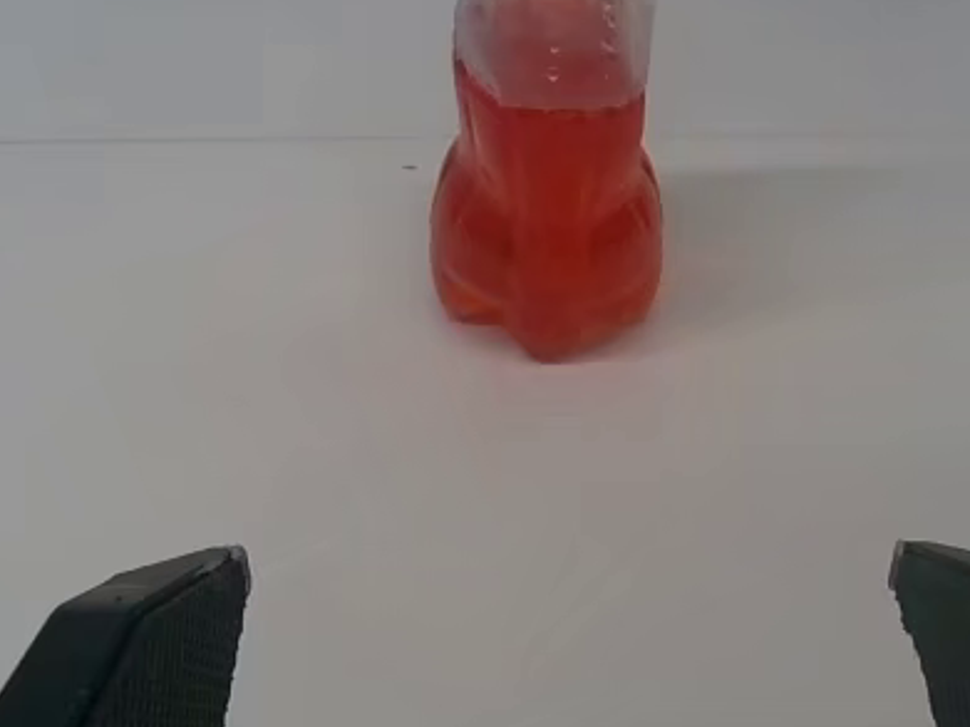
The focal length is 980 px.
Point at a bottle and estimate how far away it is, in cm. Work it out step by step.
Pixel: (547, 197)
Opposite edges: (459, 112), (642, 124)
Span in the image = √((642 − 459)² + (124 − 112)²) = 183 px
Physical span ≈ 4.0 cm
Depth = focal length × physical span / span in the image = 980 × 4.0 / 183 = 21.4 cm
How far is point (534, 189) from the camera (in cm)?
21.3
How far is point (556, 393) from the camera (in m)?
0.233
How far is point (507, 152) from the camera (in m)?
0.208
